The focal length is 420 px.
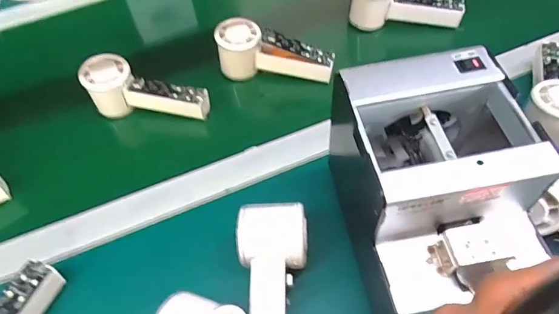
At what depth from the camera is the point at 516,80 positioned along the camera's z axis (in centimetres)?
52.6

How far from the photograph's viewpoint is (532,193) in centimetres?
31.0

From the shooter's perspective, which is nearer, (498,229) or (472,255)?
(472,255)

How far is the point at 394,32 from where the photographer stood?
0.609 metres

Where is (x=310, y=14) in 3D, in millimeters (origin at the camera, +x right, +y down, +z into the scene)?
(73, -334, 972)

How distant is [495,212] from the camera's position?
1.050 ft

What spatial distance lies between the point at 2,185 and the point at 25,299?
16.2 centimetres

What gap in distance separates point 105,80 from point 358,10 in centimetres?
35.2

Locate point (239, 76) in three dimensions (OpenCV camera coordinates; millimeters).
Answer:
(-53, -107, 552)

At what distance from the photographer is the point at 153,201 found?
1.463 ft

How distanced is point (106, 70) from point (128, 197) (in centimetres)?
16.0

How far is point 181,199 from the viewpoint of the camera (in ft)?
1.461

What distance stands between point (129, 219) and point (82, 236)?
0.150ft

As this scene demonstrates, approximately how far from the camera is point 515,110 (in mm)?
303

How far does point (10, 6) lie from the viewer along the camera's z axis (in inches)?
28.37

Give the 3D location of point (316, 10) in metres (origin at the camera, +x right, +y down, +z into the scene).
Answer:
(0.087, -0.342, 0.968)

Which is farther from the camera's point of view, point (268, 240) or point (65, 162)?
point (65, 162)

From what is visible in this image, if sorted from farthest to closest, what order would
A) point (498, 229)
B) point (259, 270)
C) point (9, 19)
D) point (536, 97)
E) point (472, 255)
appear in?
point (9, 19), point (536, 97), point (259, 270), point (498, 229), point (472, 255)

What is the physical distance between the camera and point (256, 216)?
36.7 centimetres

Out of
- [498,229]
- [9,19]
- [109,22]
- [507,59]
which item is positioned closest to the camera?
[498,229]

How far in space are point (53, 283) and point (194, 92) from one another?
0.250 metres

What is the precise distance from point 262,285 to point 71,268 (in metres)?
0.188

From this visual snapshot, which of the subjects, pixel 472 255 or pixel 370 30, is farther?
pixel 370 30
